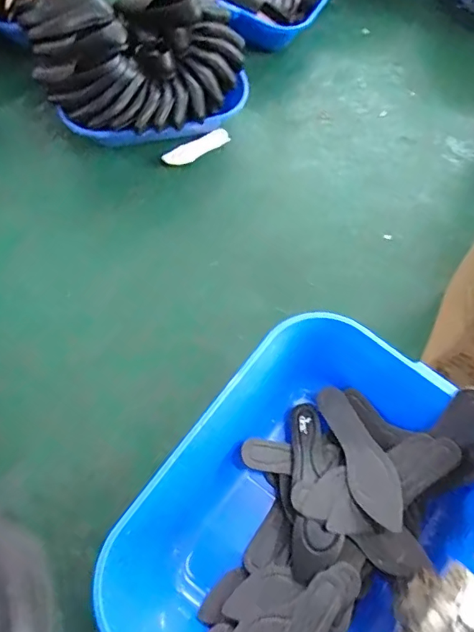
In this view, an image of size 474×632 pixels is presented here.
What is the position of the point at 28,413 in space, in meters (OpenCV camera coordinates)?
(-0.554, 0.261, 1.257)

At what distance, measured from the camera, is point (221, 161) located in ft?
4.959

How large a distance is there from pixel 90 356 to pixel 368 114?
1215mm

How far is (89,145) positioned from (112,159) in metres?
0.187

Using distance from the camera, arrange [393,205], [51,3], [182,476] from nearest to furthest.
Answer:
[182,476], [51,3], [393,205]

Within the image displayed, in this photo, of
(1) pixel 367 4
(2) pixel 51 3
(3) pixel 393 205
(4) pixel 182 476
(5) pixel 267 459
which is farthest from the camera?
(1) pixel 367 4

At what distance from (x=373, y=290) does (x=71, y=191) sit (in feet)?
3.069

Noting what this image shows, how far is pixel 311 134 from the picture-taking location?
5.177 feet

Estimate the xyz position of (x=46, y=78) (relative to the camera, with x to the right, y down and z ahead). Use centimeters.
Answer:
(-51.9, -65.0, 129.1)

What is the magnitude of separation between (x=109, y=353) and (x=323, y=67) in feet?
3.878

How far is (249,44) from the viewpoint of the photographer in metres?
1.553

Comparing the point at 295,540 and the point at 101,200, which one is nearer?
the point at 295,540

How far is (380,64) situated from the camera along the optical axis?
1.642 meters

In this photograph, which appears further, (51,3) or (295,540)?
(51,3)

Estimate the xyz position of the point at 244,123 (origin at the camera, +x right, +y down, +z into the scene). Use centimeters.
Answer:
(2.6, -63.8, 156.6)

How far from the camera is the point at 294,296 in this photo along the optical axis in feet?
4.641

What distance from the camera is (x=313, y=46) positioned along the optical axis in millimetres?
1581

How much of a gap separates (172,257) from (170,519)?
2.571 feet

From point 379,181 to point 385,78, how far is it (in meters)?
0.425

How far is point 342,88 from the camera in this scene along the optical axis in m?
1.614

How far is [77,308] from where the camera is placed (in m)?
1.328

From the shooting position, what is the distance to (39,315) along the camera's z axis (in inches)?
52.35

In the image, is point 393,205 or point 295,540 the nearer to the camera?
point 295,540
